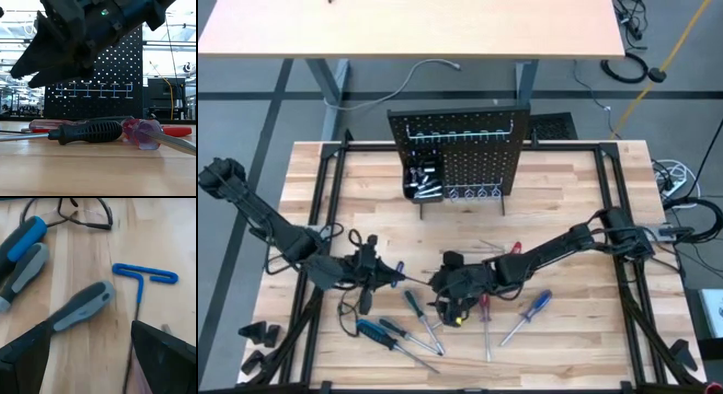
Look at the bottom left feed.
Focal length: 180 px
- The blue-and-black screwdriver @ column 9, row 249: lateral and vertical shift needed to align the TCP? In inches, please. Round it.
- Just 4 inches to the left and 1 inch up.
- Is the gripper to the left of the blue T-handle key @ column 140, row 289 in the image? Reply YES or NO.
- YES
